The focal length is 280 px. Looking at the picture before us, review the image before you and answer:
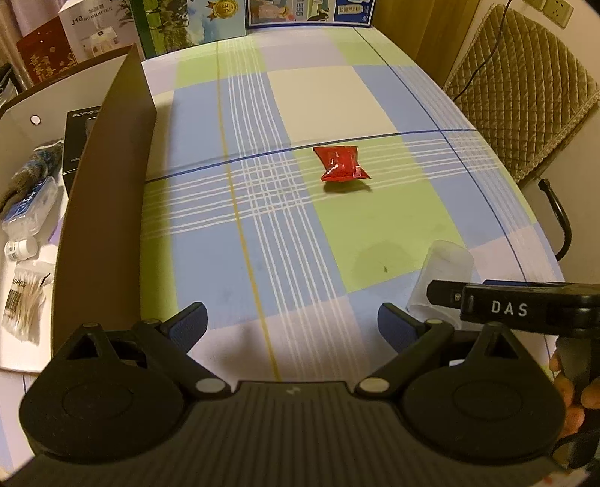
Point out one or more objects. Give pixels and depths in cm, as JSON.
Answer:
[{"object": "red packet", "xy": [341, 164], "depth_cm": 26.8}, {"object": "checked tablecloth", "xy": [375, 225], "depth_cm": 26.9}]

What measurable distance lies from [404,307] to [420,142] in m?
0.222

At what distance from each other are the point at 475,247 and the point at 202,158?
322 mm

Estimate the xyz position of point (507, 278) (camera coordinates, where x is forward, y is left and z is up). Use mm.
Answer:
(245, -241, -46)

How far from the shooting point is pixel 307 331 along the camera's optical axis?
22.0 centimetres

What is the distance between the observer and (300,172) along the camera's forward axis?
29.3 centimetres

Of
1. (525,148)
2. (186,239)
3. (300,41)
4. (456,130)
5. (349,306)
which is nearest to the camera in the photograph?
(349,306)

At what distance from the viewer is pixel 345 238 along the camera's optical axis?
26.1cm

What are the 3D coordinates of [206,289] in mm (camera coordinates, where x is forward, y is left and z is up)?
(232, 75, -45)

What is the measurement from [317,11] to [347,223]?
0.489 metres

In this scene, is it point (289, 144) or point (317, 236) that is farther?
point (289, 144)

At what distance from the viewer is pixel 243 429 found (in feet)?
0.151

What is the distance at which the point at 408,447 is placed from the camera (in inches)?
1.54

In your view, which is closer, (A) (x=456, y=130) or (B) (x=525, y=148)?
(A) (x=456, y=130)

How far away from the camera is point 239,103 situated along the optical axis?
13.41 inches

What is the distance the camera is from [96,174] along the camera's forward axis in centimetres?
16.6

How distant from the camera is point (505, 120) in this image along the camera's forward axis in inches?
22.93

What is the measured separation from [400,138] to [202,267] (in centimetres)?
28.3
